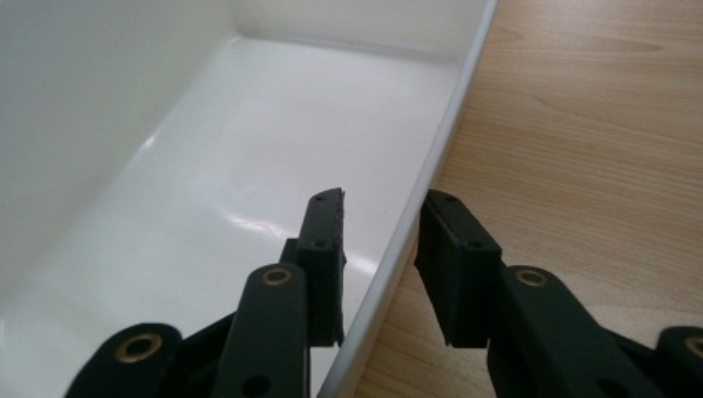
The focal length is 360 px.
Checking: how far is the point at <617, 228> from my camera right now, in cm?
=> about 15.6 cm
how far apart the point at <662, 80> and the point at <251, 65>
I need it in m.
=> about 0.243 m
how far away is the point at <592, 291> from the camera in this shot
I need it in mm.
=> about 145 mm
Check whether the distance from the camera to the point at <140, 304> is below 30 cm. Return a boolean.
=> true
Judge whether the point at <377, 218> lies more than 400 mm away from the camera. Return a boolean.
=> false
